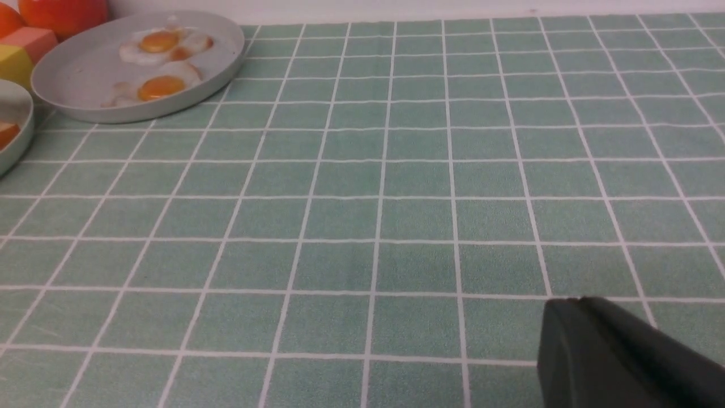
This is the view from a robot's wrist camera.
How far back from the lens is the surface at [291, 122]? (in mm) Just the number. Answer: 417
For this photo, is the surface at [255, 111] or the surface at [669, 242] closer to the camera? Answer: surface at [669, 242]
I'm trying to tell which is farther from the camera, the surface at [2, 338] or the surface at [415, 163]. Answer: surface at [415, 163]
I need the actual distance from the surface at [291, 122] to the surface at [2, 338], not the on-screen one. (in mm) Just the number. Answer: 240
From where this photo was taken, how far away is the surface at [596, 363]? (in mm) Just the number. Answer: 87
